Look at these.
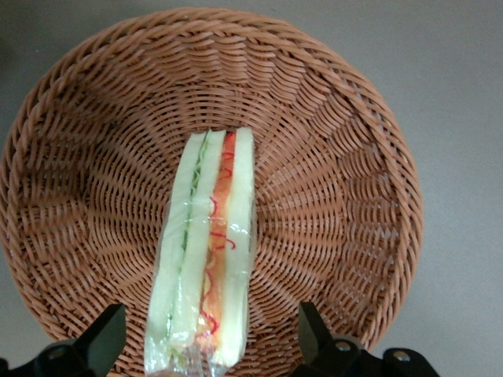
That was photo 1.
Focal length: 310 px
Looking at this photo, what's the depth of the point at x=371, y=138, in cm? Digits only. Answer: 19.6
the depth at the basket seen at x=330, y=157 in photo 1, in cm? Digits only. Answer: 23.9
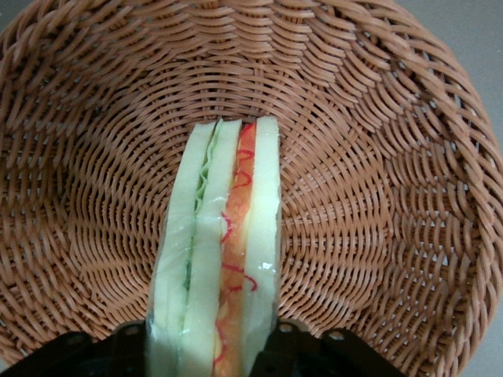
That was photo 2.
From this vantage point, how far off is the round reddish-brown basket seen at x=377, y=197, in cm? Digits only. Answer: 18.8
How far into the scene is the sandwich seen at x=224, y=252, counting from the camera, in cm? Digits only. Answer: 12.1
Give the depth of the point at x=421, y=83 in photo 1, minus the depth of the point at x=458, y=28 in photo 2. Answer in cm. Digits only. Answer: 6.0
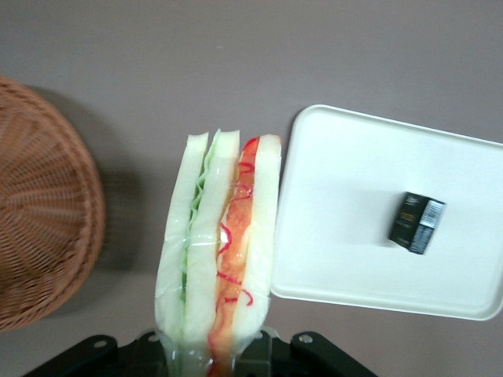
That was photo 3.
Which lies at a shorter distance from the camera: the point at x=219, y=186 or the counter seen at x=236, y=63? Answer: point at x=219, y=186
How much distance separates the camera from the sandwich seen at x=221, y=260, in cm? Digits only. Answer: 10.8
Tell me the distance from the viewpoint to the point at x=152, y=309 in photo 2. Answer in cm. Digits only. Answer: 11.7
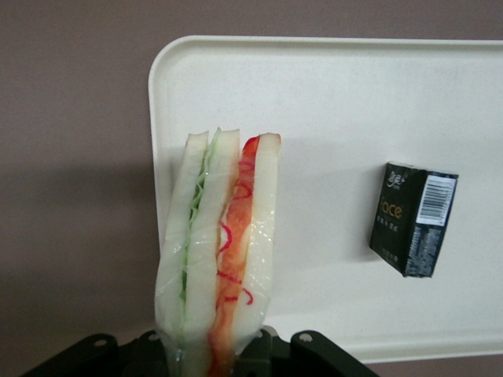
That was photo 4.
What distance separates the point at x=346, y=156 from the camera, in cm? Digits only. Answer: 24.6
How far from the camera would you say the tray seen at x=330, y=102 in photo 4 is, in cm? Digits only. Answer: 23.7
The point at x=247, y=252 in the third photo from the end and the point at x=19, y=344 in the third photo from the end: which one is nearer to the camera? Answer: point at x=247, y=252 in the third photo from the end
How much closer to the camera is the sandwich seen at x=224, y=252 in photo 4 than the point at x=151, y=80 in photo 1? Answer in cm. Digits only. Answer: 11.2
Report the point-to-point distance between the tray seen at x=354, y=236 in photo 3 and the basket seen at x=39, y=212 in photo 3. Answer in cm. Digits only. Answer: 41.2
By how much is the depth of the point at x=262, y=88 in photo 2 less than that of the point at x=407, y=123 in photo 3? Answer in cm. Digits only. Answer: 24.2
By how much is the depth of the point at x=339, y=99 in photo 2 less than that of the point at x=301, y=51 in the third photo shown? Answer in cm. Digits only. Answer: 21.5
